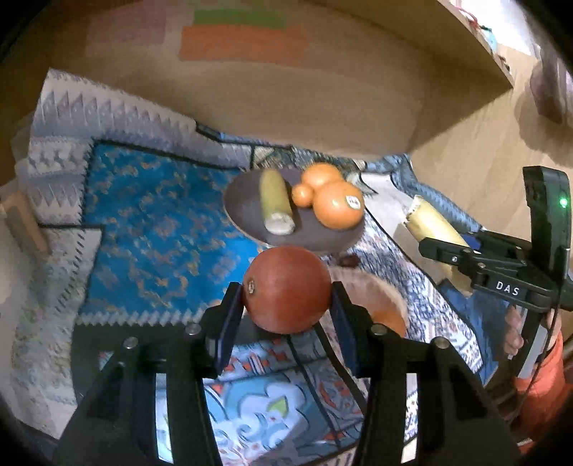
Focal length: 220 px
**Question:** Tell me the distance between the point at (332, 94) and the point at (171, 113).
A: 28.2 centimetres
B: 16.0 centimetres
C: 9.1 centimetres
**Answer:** A

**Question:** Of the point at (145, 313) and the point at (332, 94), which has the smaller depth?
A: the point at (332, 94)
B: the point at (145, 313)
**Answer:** B

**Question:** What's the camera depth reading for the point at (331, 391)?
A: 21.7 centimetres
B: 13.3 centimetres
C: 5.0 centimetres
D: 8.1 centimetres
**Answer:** B

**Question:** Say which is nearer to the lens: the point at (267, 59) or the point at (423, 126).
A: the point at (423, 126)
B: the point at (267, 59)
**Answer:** B

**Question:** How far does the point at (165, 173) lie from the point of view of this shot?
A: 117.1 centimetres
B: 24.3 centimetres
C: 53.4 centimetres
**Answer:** B

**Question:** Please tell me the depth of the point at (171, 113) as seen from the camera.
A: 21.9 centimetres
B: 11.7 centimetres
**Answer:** A

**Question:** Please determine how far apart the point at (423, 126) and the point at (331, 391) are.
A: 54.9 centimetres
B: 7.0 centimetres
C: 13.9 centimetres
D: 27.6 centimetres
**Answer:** A

